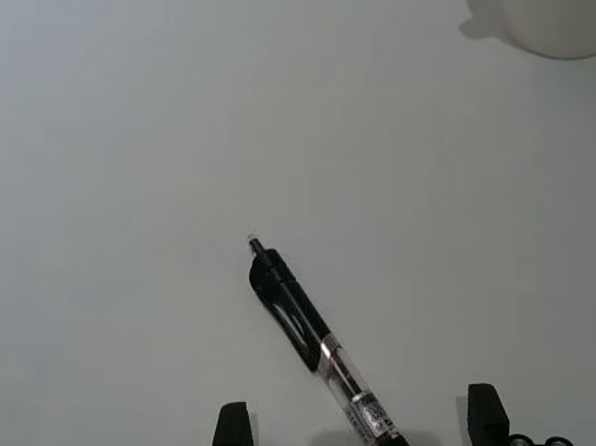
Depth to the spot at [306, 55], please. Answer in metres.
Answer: Around 0.273 m.
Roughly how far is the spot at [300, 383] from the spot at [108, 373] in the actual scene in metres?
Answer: Around 0.073 m.
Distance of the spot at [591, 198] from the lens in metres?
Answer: Around 0.223 m.
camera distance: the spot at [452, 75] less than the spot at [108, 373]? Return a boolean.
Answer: False
